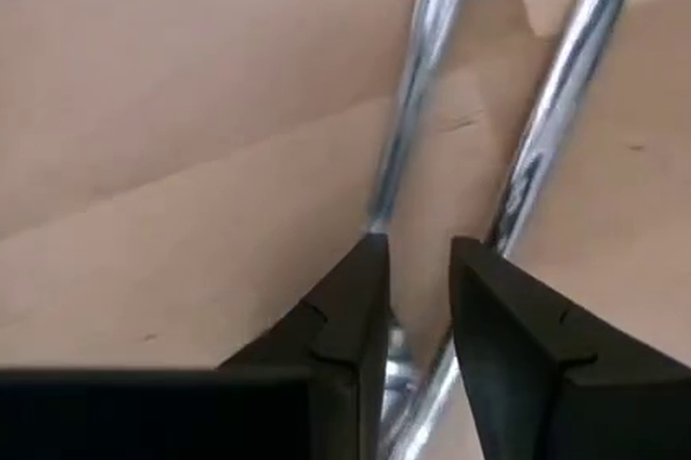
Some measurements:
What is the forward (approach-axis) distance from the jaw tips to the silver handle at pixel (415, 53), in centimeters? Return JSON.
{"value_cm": 3.1}
